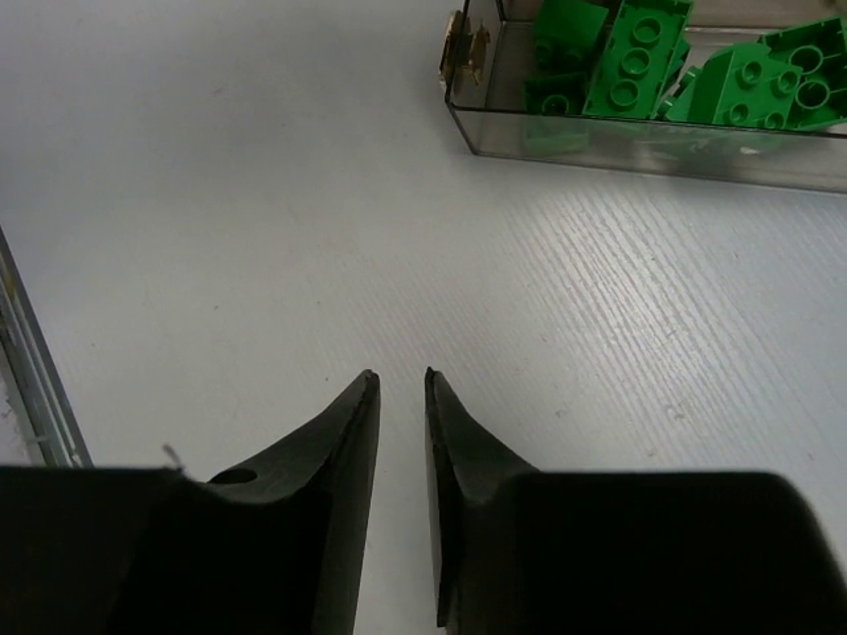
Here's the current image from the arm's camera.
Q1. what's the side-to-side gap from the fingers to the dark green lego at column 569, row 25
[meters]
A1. Right by 0.075 metres.

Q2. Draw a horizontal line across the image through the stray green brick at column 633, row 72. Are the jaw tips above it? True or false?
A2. False.

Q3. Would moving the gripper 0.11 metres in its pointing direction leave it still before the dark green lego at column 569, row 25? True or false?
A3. True.

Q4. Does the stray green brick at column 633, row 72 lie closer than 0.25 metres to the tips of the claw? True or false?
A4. True.

